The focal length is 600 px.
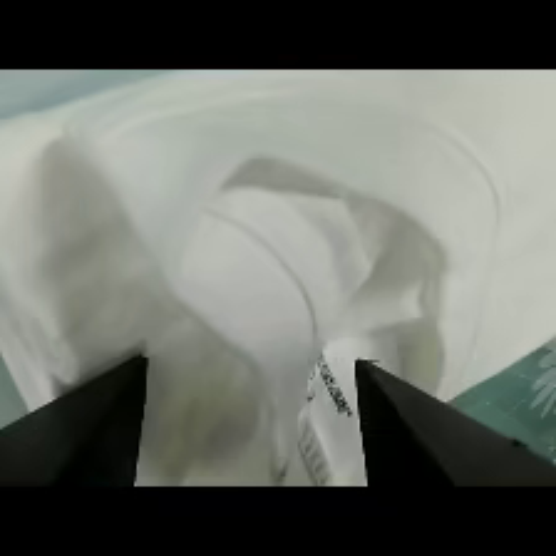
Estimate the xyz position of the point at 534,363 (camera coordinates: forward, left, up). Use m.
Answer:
(0.380, -0.176, -0.049)

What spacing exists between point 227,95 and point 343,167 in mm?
55

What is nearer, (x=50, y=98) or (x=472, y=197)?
(x=50, y=98)

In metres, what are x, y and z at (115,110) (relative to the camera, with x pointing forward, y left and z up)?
(0.152, 0.037, 0.045)

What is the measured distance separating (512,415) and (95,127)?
0.347 m

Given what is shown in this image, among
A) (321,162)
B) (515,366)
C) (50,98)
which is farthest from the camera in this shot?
(515,366)

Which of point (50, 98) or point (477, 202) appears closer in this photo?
point (50, 98)

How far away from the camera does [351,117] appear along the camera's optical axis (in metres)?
0.197

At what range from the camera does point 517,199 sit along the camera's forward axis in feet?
0.913

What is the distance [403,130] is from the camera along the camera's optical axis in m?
0.213

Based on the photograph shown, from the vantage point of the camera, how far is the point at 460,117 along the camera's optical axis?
0.228 m

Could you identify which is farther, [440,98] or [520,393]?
[520,393]

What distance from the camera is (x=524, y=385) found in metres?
0.386

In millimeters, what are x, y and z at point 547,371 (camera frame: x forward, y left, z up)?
(397, -192, -56)

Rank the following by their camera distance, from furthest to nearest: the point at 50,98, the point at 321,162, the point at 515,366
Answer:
the point at 515,366
the point at 321,162
the point at 50,98

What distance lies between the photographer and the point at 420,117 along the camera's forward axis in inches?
8.49

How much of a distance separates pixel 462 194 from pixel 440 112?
0.148 ft

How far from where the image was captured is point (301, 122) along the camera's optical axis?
186 millimetres

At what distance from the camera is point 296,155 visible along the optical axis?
19.1 cm

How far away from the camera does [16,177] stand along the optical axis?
145 millimetres

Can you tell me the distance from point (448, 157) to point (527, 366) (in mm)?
196
